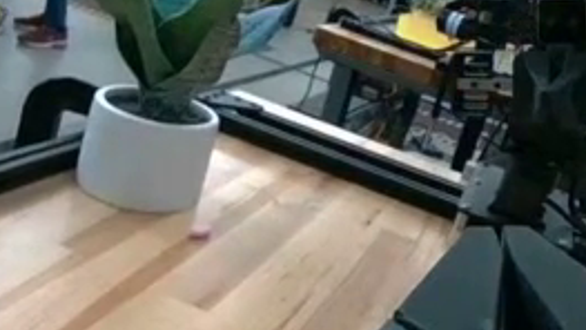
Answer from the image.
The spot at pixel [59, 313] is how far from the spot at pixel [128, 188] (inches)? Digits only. 6.1
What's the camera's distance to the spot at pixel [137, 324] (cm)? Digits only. 45.6
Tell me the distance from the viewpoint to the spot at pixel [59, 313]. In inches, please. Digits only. 17.6
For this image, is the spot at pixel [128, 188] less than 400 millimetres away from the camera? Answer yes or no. no
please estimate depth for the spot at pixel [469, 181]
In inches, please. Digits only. 32.1
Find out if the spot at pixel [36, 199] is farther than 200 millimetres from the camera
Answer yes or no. yes
